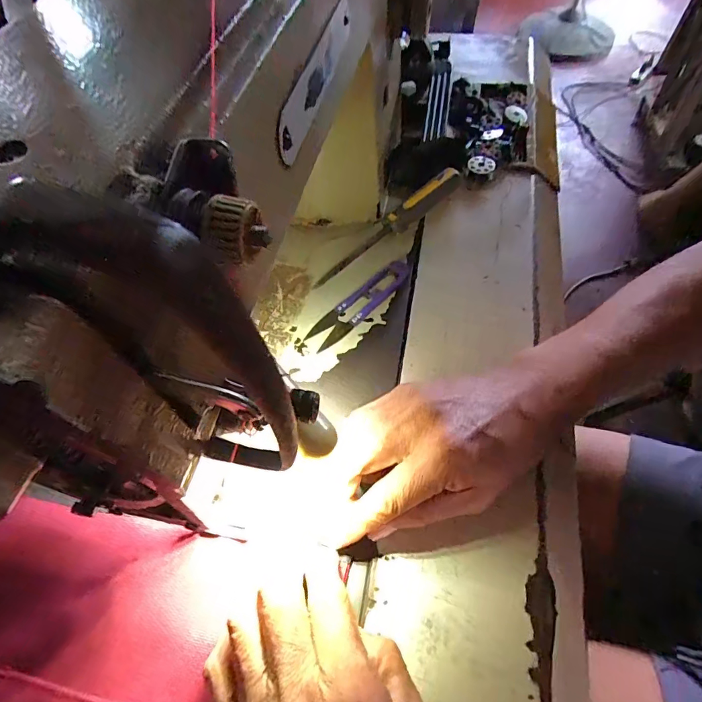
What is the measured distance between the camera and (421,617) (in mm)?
229

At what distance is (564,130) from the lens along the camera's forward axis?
1637 millimetres

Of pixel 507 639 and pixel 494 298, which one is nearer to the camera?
pixel 507 639

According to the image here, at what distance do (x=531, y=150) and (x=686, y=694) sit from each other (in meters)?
0.468

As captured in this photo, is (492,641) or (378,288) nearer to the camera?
(492,641)

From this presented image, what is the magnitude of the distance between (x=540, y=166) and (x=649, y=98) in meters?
1.722

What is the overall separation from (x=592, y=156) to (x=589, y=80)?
0.572 m

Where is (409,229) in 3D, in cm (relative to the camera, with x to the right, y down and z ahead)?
(5.0, -10.3, 36.9)

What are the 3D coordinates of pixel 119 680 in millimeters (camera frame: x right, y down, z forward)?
(-114, 162, 213)

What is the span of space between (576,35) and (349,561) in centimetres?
250.8

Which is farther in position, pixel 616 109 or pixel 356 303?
pixel 616 109

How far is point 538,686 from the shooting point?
212 mm

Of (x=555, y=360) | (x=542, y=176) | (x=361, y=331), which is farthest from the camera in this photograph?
(x=542, y=176)

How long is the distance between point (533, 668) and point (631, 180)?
66.68 inches

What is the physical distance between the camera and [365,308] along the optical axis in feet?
1.104

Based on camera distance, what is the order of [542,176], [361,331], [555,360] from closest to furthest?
[555,360] → [361,331] → [542,176]

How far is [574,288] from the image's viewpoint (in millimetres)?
1265

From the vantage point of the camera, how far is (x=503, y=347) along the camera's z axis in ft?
1.021

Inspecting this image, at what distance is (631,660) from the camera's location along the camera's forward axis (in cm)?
35.2

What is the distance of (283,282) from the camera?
0.358m

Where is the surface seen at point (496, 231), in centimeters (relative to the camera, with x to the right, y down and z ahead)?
(12.4, -10.2, 36.9)

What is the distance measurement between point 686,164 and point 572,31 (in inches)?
35.63

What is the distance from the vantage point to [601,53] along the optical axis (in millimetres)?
1893
